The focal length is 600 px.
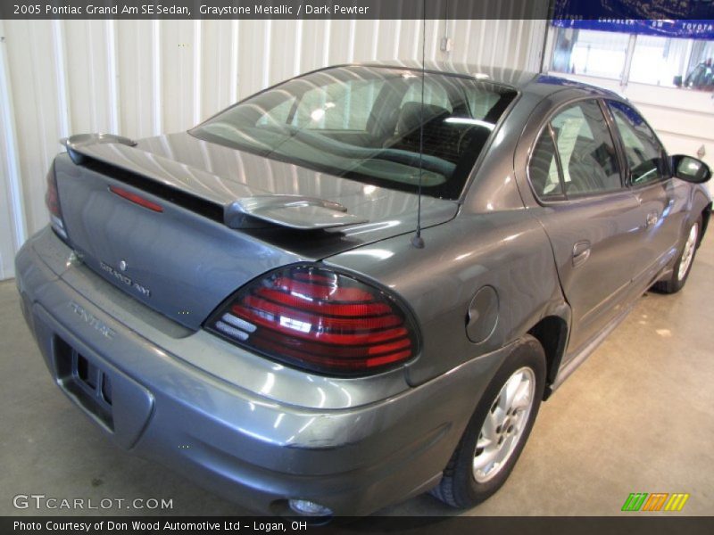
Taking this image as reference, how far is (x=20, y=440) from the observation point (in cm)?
212

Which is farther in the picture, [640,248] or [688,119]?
[688,119]

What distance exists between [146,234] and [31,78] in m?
2.19

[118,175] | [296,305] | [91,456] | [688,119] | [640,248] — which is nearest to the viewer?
[296,305]

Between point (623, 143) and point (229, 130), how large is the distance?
5.63 feet

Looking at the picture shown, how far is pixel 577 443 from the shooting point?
244 centimetres

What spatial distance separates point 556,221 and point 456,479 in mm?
899

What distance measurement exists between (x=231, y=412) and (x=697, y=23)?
6.72m

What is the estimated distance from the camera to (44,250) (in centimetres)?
192

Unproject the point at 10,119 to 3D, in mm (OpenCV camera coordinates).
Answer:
(-1813, -777, 3154)

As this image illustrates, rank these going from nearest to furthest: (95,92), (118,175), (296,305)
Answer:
1. (296,305)
2. (118,175)
3. (95,92)

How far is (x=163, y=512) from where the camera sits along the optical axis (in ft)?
6.14

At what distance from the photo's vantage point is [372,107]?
231 centimetres

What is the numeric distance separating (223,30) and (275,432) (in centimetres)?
318

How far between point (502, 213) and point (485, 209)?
0.24 feet

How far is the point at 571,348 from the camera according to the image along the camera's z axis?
7.79ft

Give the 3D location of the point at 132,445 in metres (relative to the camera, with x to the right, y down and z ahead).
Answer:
(-0.57, 0.45, 1.54)

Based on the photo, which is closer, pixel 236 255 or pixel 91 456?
pixel 236 255

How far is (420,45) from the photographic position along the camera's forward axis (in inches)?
196

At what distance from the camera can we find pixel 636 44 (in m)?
6.55

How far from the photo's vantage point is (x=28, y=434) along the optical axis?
215cm

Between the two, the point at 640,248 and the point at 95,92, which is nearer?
the point at 640,248

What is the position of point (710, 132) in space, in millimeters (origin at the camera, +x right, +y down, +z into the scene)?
(3632, -1388, 6191)
